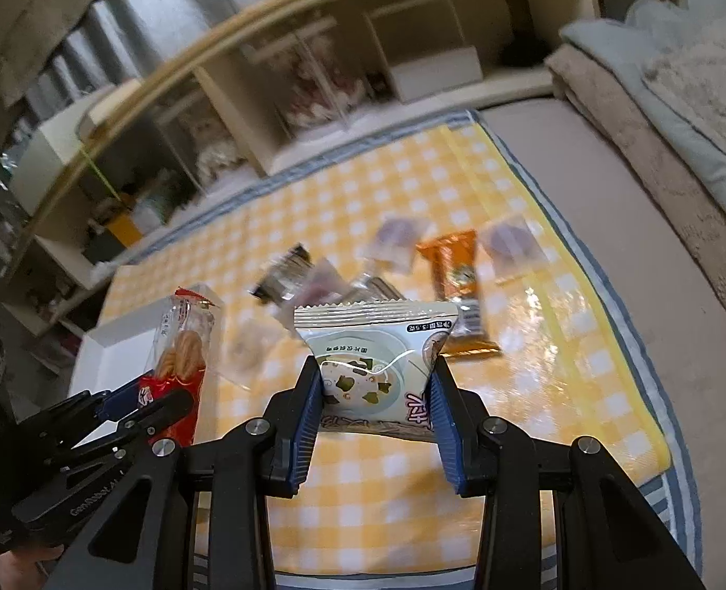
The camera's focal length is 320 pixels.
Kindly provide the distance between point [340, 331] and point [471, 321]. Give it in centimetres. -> 16.7
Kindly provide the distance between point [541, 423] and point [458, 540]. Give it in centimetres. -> 10.7
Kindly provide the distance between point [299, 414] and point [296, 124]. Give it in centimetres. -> 61.5
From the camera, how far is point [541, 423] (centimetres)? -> 20.5
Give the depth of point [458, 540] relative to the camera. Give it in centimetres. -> 17.1
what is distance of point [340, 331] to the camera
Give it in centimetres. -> 11.6
